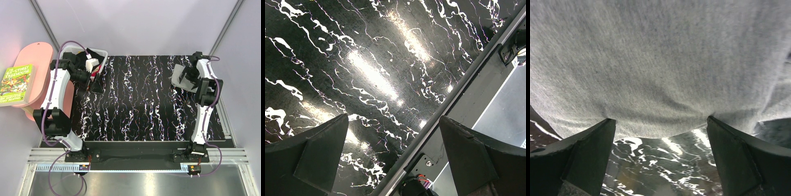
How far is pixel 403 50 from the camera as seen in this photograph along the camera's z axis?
379 mm

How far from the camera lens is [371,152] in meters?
0.389

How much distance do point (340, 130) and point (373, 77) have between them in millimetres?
243

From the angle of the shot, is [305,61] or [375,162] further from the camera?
[375,162]

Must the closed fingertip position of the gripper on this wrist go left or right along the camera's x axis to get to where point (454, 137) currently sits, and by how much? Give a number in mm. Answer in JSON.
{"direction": "right", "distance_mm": 45}

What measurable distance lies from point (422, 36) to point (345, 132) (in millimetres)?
332

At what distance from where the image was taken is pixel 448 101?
18.60 inches

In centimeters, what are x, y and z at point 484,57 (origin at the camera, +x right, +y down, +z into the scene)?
(28.7, -13.5, 51.2)

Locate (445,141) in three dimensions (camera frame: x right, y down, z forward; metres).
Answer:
(0.043, 0.036, 0.136)

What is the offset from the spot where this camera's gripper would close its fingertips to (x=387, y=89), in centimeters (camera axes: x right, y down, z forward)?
(-1.8, -4.4, 23.0)

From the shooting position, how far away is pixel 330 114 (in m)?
0.332

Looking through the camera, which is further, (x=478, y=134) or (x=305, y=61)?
(x=305, y=61)

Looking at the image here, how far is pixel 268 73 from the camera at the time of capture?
27.6cm

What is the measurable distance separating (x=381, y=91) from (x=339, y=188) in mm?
247

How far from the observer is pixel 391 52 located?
366 millimetres

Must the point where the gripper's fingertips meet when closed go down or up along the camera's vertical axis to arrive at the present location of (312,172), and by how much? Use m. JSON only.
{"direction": "down", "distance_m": 0.021}

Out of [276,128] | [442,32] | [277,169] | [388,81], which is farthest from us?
[442,32]

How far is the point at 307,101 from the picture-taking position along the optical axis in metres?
0.309

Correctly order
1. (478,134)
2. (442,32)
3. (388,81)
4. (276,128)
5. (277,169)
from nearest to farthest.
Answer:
(277,169)
(478,134)
(276,128)
(388,81)
(442,32)

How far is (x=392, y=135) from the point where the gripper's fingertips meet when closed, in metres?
0.267

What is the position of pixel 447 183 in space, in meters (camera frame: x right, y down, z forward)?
(0.171, 0.279, 0.525)

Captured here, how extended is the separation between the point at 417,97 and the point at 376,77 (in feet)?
0.403

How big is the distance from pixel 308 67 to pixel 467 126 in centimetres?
48.1

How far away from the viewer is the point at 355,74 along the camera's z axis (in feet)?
1.117

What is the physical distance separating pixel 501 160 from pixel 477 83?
49.9cm

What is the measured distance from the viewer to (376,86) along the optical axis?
365mm
